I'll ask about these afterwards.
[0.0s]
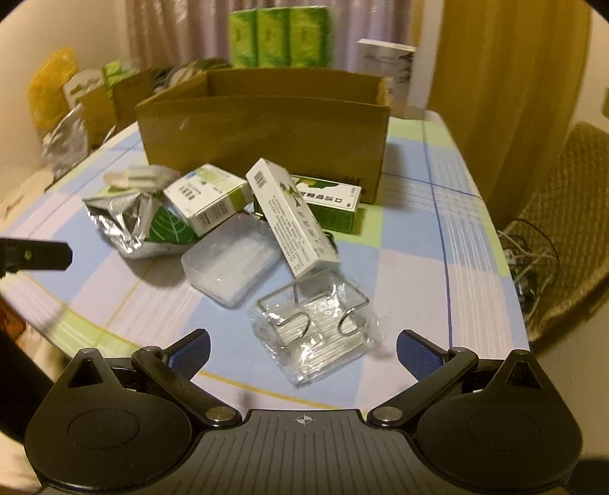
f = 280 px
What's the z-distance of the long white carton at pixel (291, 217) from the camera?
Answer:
23.9 cm
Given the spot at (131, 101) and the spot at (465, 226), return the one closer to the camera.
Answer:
the spot at (465, 226)
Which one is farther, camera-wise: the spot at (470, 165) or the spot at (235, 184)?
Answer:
the spot at (470, 165)
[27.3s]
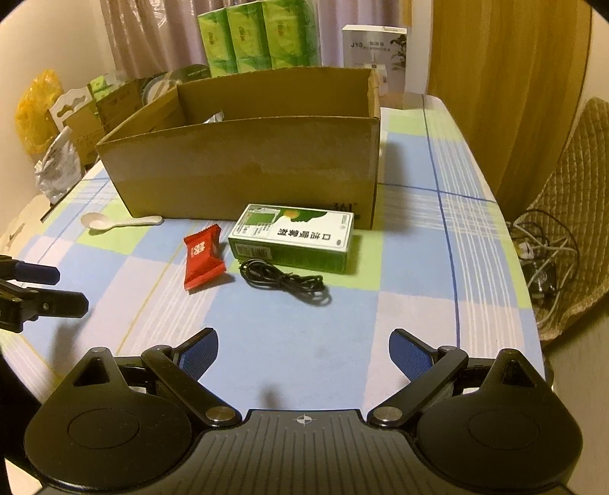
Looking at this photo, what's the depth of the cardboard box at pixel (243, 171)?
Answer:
26.9 cm
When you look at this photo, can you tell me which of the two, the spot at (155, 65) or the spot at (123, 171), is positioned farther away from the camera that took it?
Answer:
the spot at (155, 65)
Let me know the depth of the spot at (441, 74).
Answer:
55.1 cm
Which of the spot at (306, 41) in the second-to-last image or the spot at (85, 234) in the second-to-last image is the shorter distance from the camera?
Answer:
the spot at (85, 234) in the second-to-last image
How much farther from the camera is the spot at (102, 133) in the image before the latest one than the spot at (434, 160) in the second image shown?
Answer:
63.5 cm
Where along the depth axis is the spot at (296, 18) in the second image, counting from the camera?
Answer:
38.7 cm
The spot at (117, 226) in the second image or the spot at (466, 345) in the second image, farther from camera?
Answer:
the spot at (117, 226) in the second image
